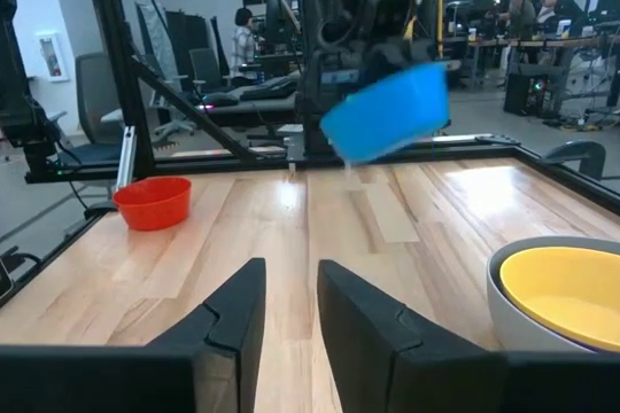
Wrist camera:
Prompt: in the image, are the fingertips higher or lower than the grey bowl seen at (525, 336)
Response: higher

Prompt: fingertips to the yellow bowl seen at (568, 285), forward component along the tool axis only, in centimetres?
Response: 17.5 cm

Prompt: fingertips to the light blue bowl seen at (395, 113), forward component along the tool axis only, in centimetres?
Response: 20.9 cm

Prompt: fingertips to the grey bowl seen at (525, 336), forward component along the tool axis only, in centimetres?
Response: 10.6 cm

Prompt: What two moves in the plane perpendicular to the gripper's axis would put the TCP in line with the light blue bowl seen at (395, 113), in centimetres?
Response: right 9.4 cm / up 2.3 cm

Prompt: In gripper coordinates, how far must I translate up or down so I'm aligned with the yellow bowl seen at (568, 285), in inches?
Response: down 4.5 in

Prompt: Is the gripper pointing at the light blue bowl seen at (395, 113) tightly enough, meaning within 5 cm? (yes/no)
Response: no

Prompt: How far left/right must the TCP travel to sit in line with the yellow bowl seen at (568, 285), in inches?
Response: right 9.8 in

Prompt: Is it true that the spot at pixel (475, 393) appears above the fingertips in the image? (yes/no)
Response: no

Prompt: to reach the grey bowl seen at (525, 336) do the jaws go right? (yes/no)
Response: yes

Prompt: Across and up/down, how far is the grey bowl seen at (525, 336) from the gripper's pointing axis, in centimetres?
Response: right 16.5 cm / down 11.2 cm

